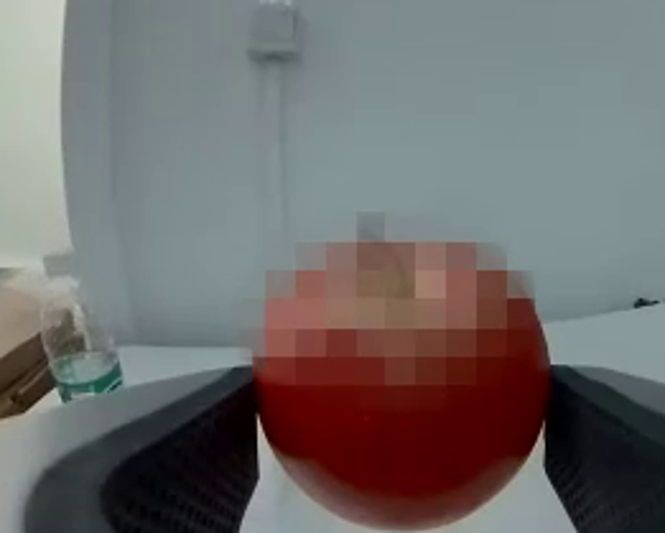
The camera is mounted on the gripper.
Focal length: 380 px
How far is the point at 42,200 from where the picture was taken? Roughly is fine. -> Approx. 93 cm
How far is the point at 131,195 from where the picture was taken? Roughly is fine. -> Approx. 63 cm
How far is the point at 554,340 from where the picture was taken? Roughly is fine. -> Approx. 56 cm
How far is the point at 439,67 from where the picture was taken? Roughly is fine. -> Approx. 58 cm
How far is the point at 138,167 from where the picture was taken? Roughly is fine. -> Approx. 61 cm
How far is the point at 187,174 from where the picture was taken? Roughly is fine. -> Approx. 62 cm
